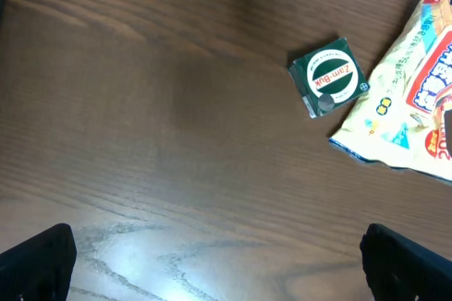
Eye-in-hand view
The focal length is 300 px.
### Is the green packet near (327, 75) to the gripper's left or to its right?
right

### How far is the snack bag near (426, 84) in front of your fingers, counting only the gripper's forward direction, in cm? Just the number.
21.3

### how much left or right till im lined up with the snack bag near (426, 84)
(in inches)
right 8.1

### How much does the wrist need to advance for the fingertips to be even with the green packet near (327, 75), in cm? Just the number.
23.1

